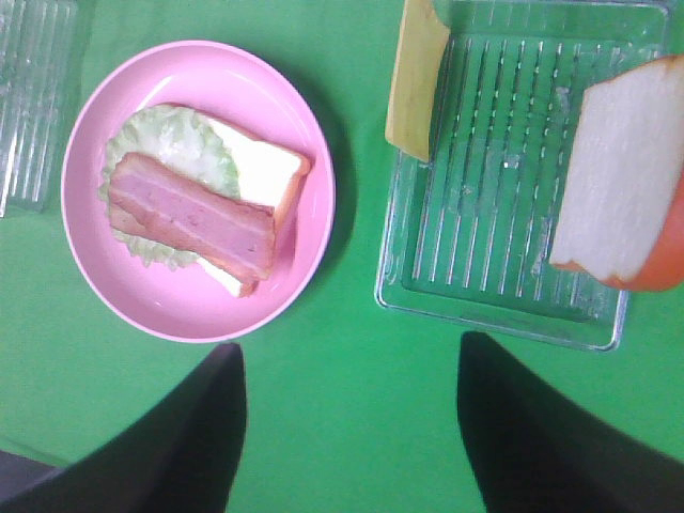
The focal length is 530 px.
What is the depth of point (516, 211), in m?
0.340
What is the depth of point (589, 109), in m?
0.308
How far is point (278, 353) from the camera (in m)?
0.387
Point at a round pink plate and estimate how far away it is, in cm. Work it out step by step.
Position in the image: (217, 79)
Opposite edges: (198, 41), (198, 341)
Apparent size = 341 − 41 = 300 px
True size ≈ 20.6 cm
Distance from the camera = focal length × true size ÷ apparent size = 530 × 20.6 ÷ 300 = 36.4 cm
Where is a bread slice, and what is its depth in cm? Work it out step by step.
Position in the image: (627, 146)
Opposite edges: (602, 280), (647, 63)
Apparent size = √((647 − 602)² + (280 − 63)²) = 222 px
True size ≈ 9.9 cm
Distance from the camera = focal length × true size ÷ apparent size = 530 × 9.9 ÷ 222 = 23.6 cm
